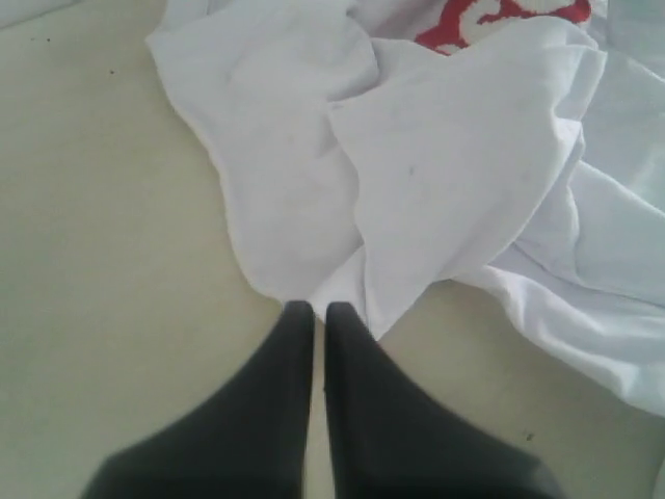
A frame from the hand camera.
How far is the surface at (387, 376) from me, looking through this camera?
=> 8.0 centimeters
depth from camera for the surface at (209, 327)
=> 24.0 centimeters
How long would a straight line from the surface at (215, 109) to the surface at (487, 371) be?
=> 19.6 centimeters
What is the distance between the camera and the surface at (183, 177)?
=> 26.7 centimeters
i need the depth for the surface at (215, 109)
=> 28.3 centimeters
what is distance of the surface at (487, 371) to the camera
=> 24.5 centimeters
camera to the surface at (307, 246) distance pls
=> 25.4 centimeters
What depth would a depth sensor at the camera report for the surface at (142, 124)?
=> 27.5 centimeters
